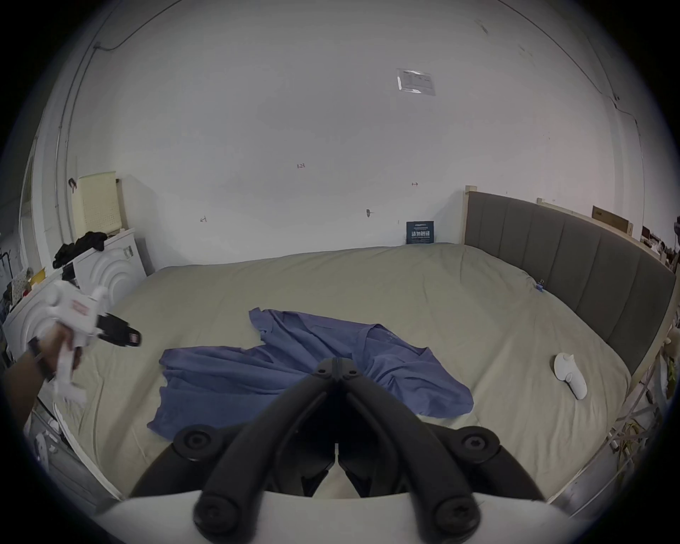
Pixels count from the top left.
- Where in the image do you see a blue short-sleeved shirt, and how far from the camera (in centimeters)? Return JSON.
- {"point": [294, 367], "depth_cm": 36}
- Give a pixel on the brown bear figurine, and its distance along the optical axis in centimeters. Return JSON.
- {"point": null, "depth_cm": null}
